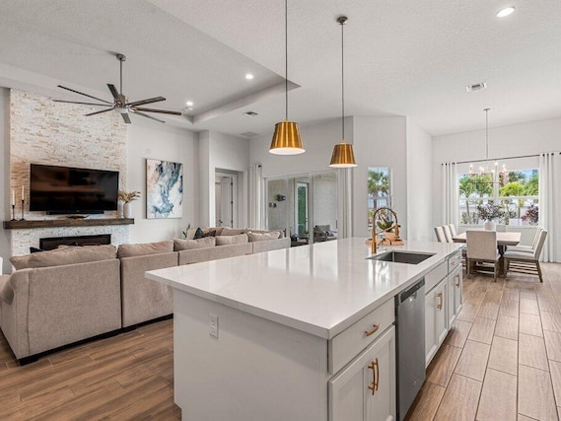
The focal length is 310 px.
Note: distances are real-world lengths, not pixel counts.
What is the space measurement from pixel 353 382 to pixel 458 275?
2.42 meters

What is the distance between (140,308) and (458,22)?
442cm

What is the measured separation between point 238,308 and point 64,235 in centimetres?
548

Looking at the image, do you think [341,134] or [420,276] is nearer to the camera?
[420,276]

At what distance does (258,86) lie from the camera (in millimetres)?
5259

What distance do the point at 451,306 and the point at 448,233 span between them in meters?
3.80

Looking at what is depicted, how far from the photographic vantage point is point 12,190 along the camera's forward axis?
4844 millimetres

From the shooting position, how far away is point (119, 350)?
8.74ft

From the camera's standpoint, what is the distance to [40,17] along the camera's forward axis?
3.16m

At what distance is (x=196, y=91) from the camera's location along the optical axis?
540cm

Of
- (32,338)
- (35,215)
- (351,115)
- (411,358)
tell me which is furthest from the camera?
(351,115)

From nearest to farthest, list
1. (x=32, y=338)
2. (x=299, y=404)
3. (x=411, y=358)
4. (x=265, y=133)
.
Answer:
(x=299, y=404) → (x=411, y=358) → (x=32, y=338) → (x=265, y=133)

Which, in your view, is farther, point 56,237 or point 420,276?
point 56,237

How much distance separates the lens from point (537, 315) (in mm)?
3571

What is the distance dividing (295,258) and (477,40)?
132 inches

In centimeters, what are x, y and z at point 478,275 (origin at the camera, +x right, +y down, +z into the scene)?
(356, 117, 562)

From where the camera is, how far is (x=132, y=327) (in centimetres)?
312

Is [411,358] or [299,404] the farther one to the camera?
[411,358]

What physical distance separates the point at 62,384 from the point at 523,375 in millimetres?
3395

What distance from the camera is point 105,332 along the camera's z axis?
290cm

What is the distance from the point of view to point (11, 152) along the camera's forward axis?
15.9ft

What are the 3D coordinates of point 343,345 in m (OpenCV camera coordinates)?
(0.24, 0.52, 1.19)

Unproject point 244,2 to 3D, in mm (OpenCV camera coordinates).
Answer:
(-339, -1917, 2804)
